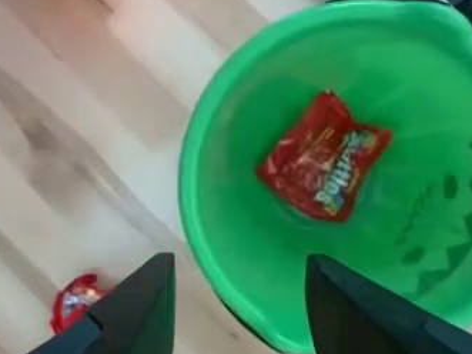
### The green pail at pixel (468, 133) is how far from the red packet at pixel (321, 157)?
10.1 centimetres

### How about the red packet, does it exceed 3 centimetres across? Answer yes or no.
yes

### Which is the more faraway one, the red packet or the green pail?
the red packet

